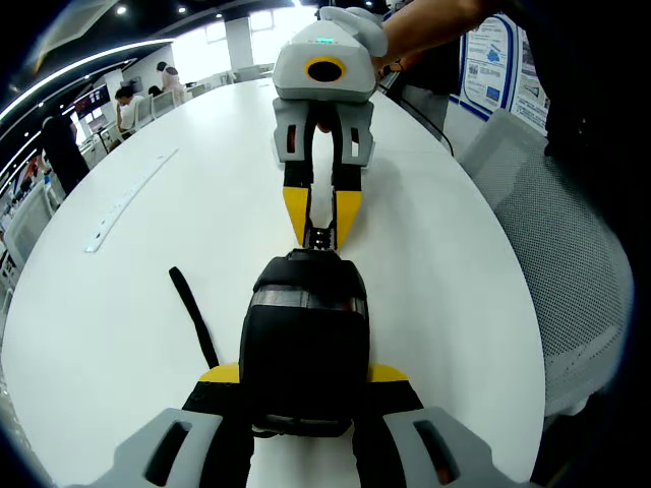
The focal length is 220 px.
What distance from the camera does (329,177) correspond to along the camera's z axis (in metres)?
0.257

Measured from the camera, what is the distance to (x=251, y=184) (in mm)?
252

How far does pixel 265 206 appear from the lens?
22.4 cm

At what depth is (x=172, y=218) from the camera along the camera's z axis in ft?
0.727

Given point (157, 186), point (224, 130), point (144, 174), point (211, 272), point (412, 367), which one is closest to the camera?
point (412, 367)

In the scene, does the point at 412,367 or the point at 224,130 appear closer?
the point at 412,367

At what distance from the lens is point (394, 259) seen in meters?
0.183

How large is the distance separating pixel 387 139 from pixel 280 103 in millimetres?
265

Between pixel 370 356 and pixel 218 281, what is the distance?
0.443ft

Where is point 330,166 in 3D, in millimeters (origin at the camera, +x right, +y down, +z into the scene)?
(20, -124, 273)

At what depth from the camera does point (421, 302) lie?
15.8 centimetres

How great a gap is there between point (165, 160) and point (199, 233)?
289mm

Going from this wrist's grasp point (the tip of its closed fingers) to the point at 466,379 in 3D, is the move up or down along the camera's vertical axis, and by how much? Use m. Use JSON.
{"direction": "down", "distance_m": 0.035}

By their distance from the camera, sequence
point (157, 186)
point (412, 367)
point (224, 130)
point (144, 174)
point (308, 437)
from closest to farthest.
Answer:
point (308, 437)
point (412, 367)
point (157, 186)
point (144, 174)
point (224, 130)

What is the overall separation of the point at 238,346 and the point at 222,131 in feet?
1.497

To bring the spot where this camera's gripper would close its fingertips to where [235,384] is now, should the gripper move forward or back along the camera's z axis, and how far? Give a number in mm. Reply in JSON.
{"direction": "back", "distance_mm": 37}

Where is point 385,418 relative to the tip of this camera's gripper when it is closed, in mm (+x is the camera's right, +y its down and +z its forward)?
(21, -3, -58)

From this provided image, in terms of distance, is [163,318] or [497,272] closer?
[163,318]

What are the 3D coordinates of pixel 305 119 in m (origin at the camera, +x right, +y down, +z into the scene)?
(-0.008, -0.116, 0.153)

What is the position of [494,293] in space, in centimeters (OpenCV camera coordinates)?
(17.8, 3.5, 15.7)

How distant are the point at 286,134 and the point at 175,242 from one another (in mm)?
158

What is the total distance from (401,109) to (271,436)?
77.7cm

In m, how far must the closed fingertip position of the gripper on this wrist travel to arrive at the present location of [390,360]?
0.053

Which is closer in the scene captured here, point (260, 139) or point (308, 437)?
point (308, 437)

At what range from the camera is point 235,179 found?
261mm

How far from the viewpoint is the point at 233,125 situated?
16.15 inches

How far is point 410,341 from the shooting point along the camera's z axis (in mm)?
140
